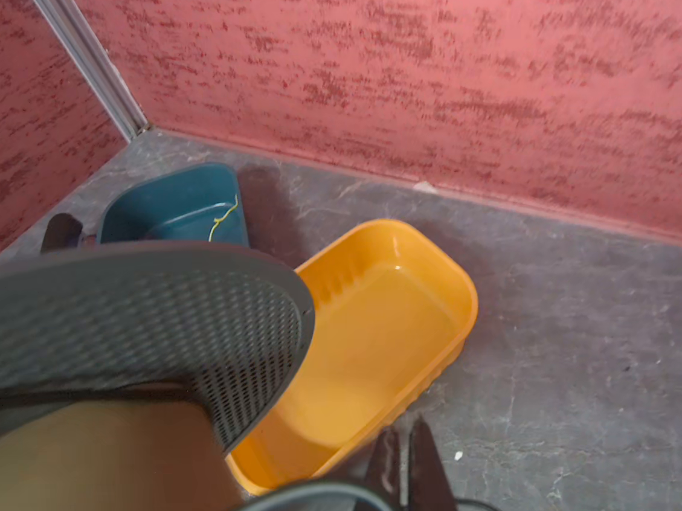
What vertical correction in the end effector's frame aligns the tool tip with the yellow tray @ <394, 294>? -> The gripper should go 188 millimetres down.
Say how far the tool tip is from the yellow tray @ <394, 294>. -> It measures 361 millimetres.
